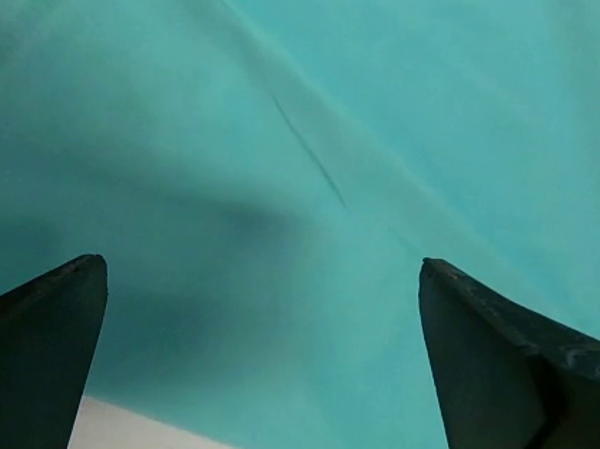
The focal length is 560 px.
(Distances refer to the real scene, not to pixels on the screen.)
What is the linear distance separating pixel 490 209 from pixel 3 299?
0.20 m

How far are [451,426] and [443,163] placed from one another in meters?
0.13

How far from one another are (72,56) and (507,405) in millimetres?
150

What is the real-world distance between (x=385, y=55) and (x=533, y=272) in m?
0.14

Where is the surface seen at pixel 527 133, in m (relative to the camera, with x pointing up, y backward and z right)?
(0.040, -0.249, 0.100)

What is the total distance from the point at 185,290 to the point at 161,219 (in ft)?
0.10

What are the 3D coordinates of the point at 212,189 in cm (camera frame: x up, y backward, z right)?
(1.2, -19.8, -3.1)

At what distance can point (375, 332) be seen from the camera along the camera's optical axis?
0.25 m

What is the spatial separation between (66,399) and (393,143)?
0.492 feet

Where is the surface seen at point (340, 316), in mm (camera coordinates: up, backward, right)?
(-39, -238, 17)

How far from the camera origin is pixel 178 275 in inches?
7.99

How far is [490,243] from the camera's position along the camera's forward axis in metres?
0.26

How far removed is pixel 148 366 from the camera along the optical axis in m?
0.21

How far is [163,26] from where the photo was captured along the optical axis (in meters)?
0.17

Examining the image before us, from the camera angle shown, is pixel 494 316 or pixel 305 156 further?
pixel 305 156

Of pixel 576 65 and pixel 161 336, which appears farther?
pixel 576 65

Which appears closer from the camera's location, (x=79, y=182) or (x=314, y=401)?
(x=79, y=182)

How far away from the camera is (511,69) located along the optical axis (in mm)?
234

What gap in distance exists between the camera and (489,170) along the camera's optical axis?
0.807ft

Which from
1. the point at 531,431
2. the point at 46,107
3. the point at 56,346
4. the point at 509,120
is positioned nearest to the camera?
the point at 531,431

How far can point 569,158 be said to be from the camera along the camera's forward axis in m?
0.26

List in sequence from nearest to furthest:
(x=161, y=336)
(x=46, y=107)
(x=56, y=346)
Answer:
(x=56, y=346) < (x=46, y=107) < (x=161, y=336)

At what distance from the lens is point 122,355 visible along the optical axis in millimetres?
204
